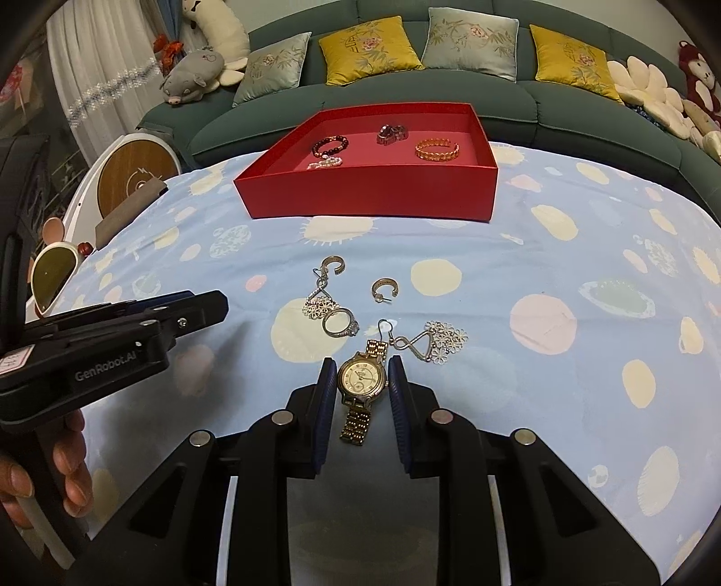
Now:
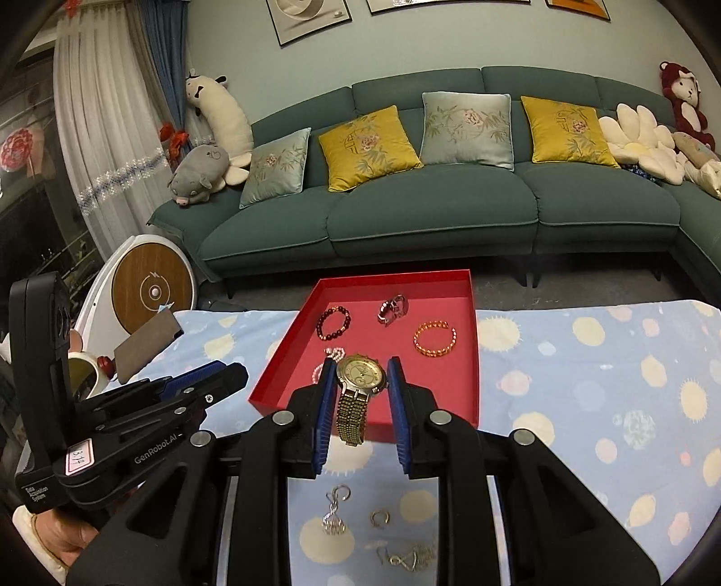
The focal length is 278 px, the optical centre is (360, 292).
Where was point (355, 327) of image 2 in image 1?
[353, 147]
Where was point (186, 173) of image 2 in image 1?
[179, 74]
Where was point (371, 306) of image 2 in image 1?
[370, 135]
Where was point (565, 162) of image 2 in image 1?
[568, 85]
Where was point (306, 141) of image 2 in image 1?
[306, 43]
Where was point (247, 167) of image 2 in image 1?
[242, 70]
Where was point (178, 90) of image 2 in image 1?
[174, 7]
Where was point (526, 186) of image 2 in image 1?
[526, 92]
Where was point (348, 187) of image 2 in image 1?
[346, 81]
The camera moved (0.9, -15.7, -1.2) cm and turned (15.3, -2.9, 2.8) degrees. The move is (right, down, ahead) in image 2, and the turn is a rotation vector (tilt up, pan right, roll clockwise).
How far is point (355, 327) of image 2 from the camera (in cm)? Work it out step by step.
Same point in image 1: (353, 147)
Lens distortion: too large to triangulate
Depth by eye: about 41.4 cm
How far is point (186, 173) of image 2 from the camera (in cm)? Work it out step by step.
Same point in image 1: (179, 74)
Lens distortion: too large to triangulate
Depth by eye: about 107.7 cm
